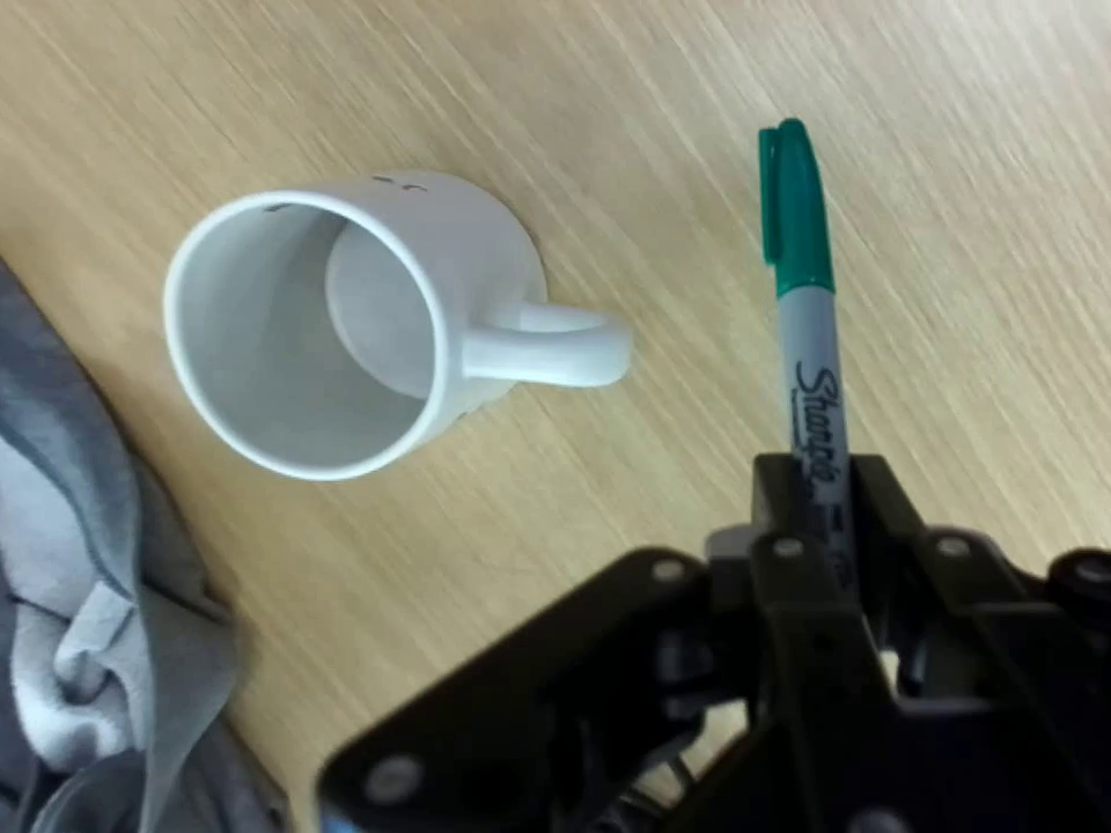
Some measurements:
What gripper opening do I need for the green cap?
14 millimeters.
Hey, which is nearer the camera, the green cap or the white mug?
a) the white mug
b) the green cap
b)
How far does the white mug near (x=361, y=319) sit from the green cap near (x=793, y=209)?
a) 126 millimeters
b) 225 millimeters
b)
